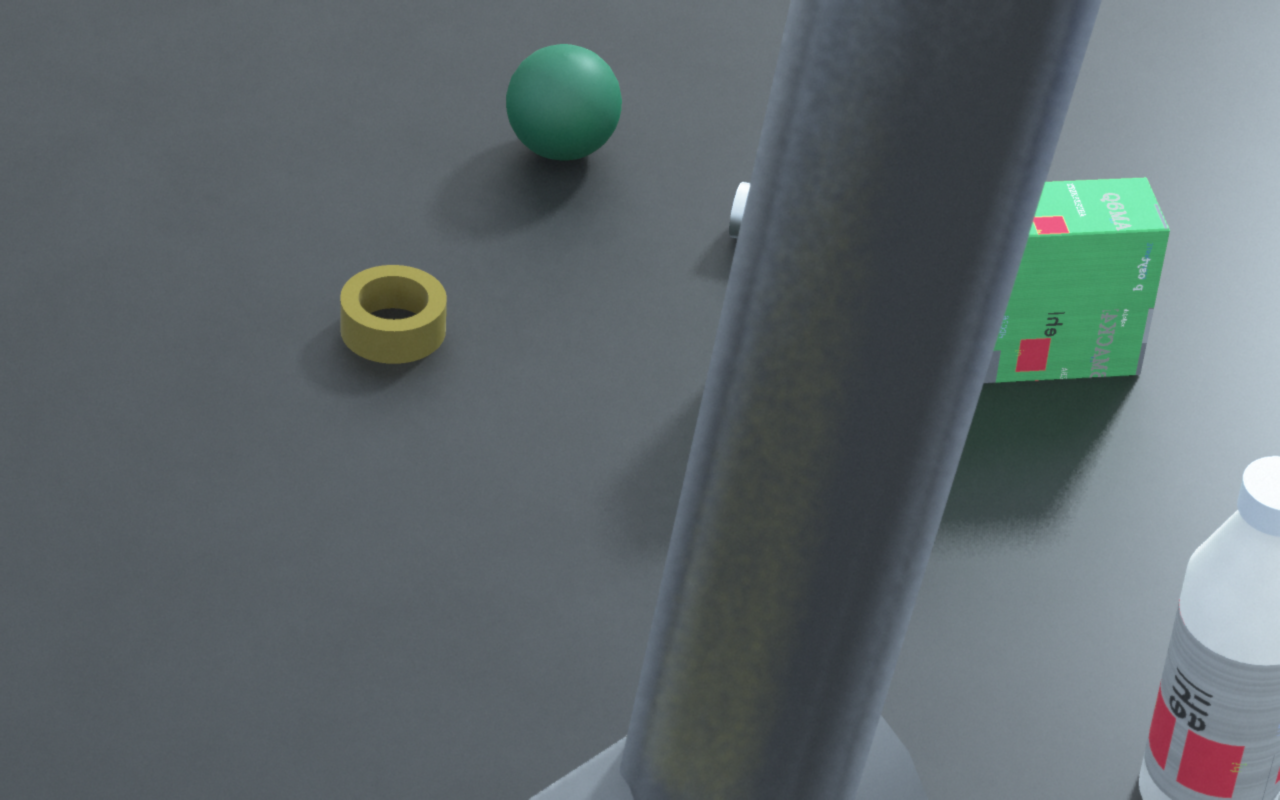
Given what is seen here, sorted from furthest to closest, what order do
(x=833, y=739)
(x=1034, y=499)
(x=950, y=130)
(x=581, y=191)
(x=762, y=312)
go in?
(x=581, y=191)
(x=1034, y=499)
(x=833, y=739)
(x=762, y=312)
(x=950, y=130)

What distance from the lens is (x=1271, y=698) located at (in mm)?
1228

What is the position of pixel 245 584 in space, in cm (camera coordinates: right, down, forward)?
(-16.5, 7.7, 135.9)

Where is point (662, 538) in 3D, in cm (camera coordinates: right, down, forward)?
(1.0, 6.0, 139.5)

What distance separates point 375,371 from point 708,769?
47.1 cm

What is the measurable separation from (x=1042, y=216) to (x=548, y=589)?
282mm

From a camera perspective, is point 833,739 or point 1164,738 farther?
point 1164,738

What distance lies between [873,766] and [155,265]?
0.544 metres

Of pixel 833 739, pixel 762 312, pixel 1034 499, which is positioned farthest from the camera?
pixel 1034 499

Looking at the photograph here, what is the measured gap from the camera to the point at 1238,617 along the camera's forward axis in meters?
1.206

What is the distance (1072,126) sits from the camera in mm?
1647

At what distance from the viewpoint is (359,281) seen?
1487 millimetres

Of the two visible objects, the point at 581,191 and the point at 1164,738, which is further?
the point at 581,191

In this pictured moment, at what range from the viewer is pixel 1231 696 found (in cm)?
122.8

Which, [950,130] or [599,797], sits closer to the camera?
[950,130]

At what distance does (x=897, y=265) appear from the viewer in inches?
34.48

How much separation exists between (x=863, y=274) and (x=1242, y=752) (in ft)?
1.438

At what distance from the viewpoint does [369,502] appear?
1.402 m

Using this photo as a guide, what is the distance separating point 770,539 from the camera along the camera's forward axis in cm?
96.0

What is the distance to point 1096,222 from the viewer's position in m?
1.443

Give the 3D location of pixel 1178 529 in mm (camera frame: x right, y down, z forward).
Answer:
(235, 57, 1419)

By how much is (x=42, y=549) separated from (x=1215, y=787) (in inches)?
19.49

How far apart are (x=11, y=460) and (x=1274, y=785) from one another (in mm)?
554
